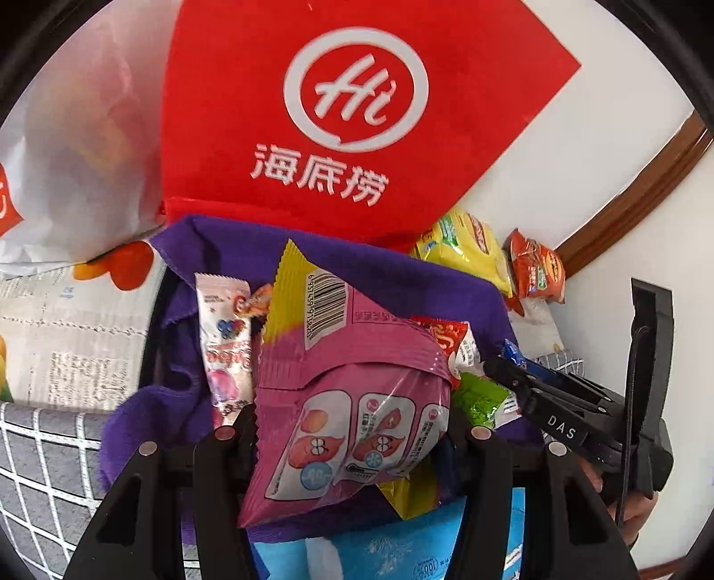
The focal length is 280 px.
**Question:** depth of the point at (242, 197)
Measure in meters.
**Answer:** Its depth is about 0.175 meters.

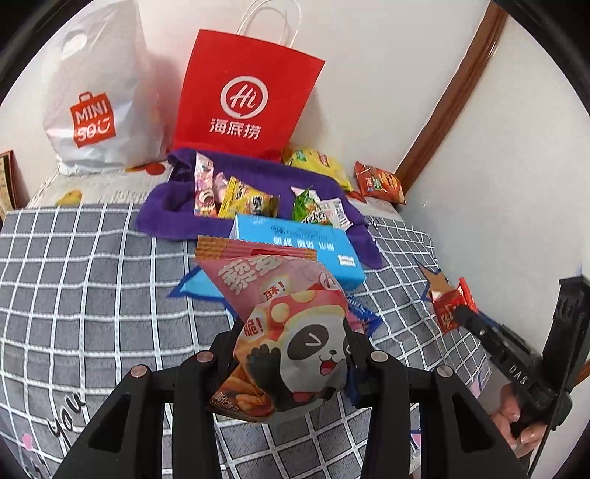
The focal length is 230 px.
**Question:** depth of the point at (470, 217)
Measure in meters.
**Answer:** Its depth is about 0.491 meters.

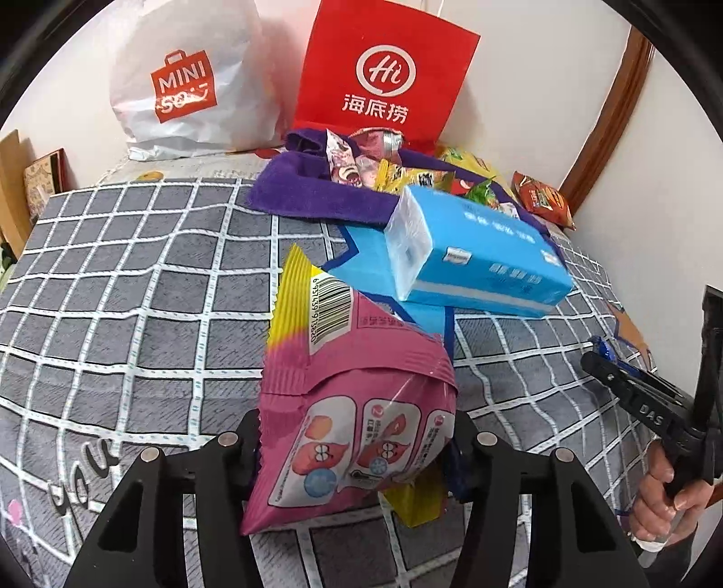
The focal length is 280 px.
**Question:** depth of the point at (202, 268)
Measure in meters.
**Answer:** Its depth is about 0.170 meters.

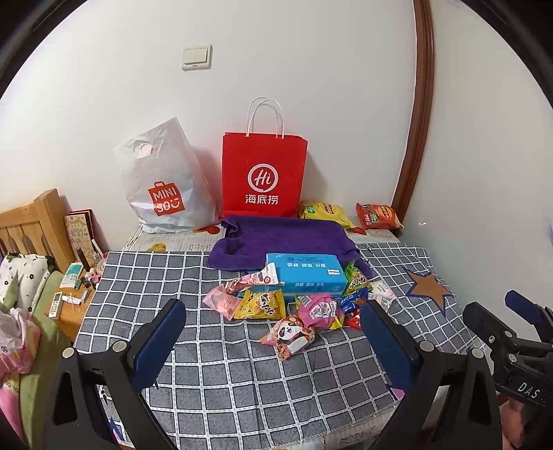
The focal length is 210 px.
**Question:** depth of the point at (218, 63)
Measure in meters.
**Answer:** Its depth is about 0.444 meters.

